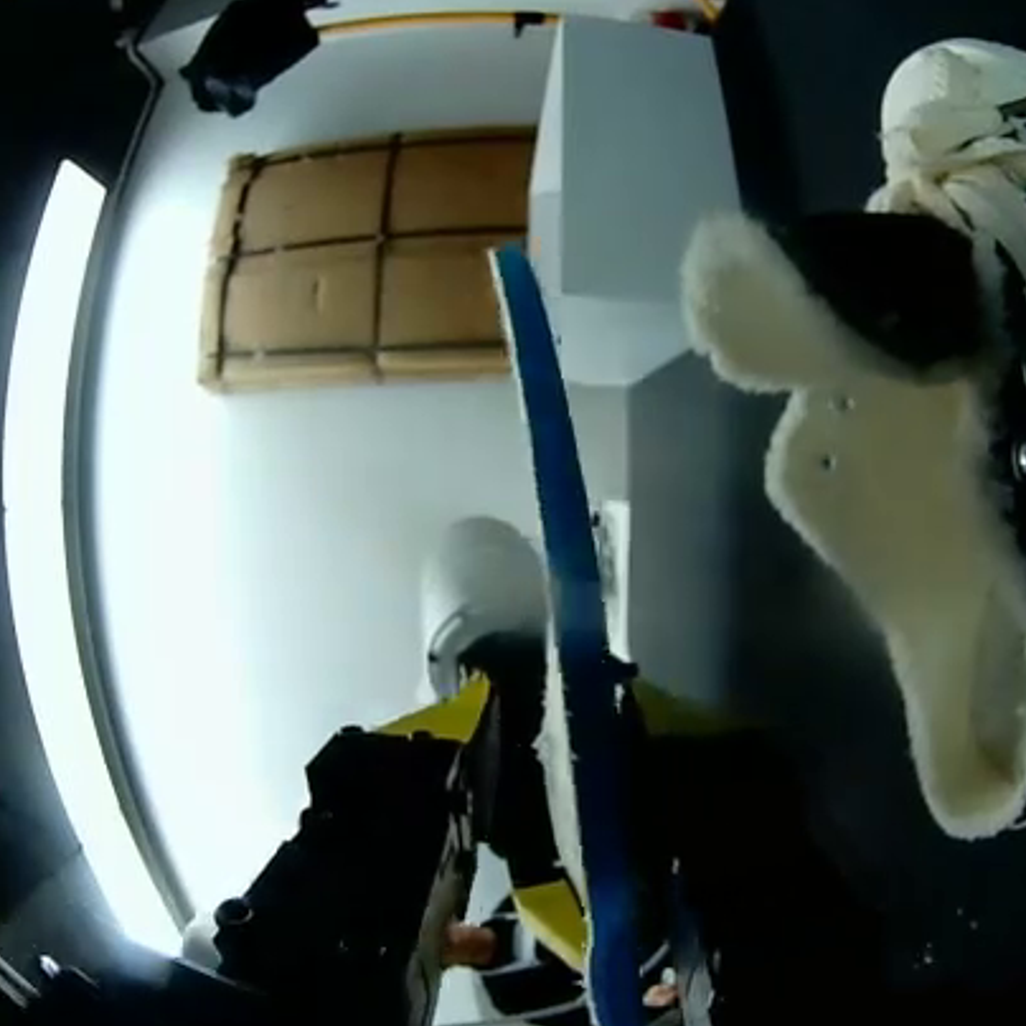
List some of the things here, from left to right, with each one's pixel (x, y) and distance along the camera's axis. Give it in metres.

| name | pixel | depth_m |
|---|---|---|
| brown cardboard box | [224, 245] | 1.329 |
| brown cardboard box | [308, 369] | 1.381 |
| brown cardboard box | [316, 298] | 1.368 |
| brown cardboard box | [341, 196] | 1.356 |
| brown cardboard box | [410, 364] | 1.398 |
| brown cardboard box | [435, 288] | 1.387 |
| brown cardboard box | [476, 186] | 1.376 |

